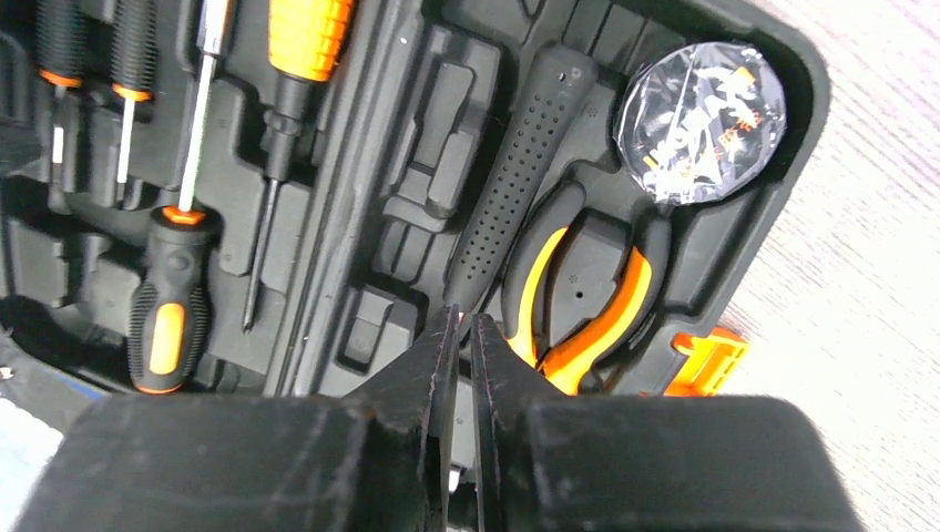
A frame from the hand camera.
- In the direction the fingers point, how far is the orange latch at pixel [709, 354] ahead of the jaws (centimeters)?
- 2 centimeters
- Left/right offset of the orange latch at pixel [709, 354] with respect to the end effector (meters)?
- 0.11 meters right
